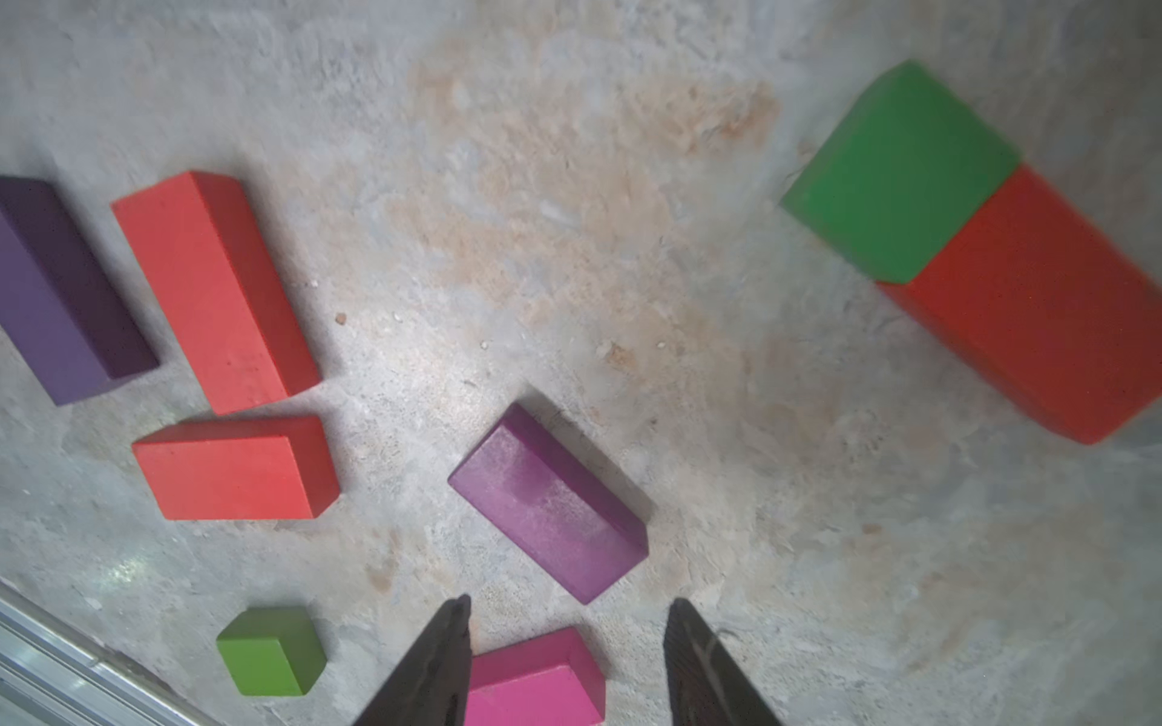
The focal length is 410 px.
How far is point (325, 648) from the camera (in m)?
0.177
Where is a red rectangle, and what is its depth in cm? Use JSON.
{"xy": [1036, 300], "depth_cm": 9.1}
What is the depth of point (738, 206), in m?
0.108
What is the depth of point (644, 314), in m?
0.120
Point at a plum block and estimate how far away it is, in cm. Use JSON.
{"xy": [546, 503], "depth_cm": 12.5}
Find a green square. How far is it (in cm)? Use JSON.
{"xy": [906, 170], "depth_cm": 8.7}
